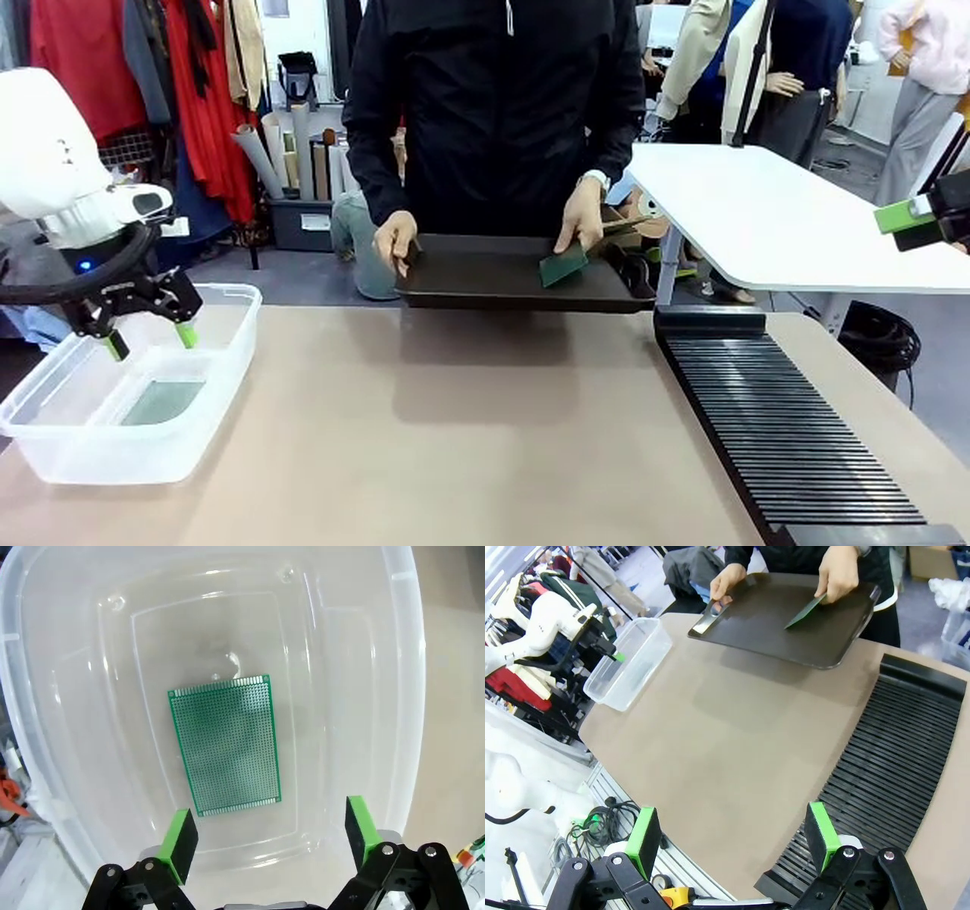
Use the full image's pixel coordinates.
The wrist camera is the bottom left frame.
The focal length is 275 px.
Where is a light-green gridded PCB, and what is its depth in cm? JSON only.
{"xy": [225, 745], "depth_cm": 23.0}
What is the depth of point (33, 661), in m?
0.111
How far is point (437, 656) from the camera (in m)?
0.231
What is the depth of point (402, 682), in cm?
13.3
